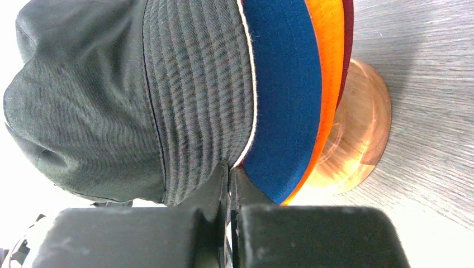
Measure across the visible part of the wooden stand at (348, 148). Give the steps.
Real span ≈ 12.7 cm
Edges: (329, 194), (379, 75)
Span in pixels = √((379 - 329)² + (194 - 75)²) = 129 px
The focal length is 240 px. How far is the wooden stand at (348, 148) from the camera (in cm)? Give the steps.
Depth = focal length · real span / span in pixels = 240 · 12.7 / 129 = 23.6 cm
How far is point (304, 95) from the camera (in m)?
0.122
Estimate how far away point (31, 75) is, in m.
0.125
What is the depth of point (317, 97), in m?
0.121
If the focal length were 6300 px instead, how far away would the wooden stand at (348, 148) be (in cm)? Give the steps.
Depth = focal length · real span / span in pixels = 6300 · 12.7 / 129 = 620.2 cm
